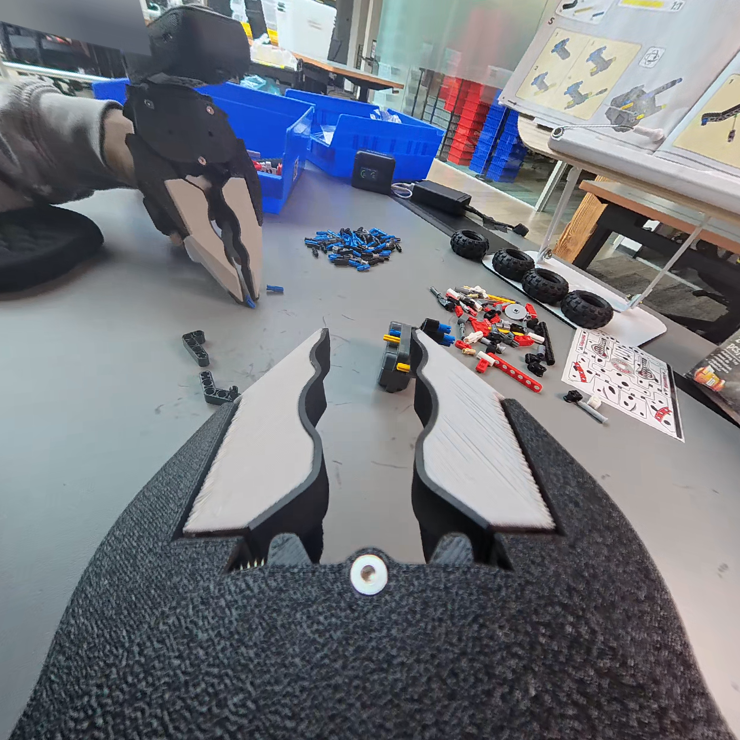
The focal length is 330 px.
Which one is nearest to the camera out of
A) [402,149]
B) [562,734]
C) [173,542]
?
[562,734]

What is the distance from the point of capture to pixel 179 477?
7.2cm

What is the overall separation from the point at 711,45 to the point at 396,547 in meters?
0.51

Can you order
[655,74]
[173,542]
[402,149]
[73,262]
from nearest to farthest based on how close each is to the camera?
[173,542]
[73,262]
[655,74]
[402,149]

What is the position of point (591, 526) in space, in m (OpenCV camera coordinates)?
(0.043, 0.030, 0.063)

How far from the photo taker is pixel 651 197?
1493 mm

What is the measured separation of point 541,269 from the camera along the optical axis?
0.42 m

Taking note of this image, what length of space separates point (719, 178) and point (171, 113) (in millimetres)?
456

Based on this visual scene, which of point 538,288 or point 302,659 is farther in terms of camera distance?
point 538,288

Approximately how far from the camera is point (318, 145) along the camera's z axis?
0.61 m

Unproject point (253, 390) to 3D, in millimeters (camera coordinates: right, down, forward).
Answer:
(-35, 6, 98)

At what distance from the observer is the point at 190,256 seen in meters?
0.30

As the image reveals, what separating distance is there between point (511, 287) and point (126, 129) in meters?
0.43

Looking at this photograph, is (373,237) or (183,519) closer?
(183,519)

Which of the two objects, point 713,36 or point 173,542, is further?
point 713,36

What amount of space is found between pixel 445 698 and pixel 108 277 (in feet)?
1.18

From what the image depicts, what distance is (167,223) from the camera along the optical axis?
26.5cm

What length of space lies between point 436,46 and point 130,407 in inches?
243.50

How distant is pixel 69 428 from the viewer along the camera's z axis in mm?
184

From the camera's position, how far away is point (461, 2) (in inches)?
155.42

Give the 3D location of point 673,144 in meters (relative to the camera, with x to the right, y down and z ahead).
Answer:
(0.292, -0.217, 0.306)

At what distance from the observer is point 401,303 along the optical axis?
349mm
